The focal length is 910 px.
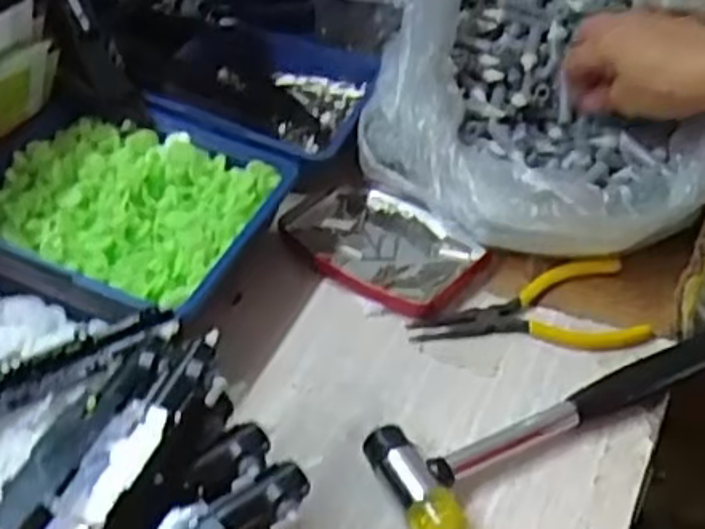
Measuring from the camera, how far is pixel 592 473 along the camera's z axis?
0.44m

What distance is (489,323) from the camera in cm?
50.9

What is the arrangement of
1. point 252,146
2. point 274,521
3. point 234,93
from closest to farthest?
point 274,521
point 252,146
point 234,93

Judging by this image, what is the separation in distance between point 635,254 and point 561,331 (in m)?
0.07

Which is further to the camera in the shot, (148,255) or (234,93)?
(234,93)

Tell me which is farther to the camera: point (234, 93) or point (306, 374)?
point (234, 93)

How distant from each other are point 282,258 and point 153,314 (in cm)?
13.2

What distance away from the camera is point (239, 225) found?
1.706ft

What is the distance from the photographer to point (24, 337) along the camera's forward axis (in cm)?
45.8

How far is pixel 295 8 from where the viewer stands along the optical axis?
0.67 m

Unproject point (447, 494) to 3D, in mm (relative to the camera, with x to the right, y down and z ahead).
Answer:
(43, 103, 409)

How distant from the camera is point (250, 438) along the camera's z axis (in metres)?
0.37

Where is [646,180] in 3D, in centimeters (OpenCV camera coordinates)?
(16.9, -4.9, 53.1)

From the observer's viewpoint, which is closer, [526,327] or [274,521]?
[274,521]

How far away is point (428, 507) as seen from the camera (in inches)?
15.81

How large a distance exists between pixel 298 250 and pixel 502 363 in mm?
147

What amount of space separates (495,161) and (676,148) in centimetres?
10.0

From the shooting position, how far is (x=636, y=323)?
50.9 centimetres

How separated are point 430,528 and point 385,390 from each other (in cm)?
9.9

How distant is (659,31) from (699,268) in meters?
0.14

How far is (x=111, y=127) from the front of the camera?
1.818ft

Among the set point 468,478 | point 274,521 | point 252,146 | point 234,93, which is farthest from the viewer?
point 234,93

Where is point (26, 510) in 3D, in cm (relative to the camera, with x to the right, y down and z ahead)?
(-11.9, 9.0, 32.8)
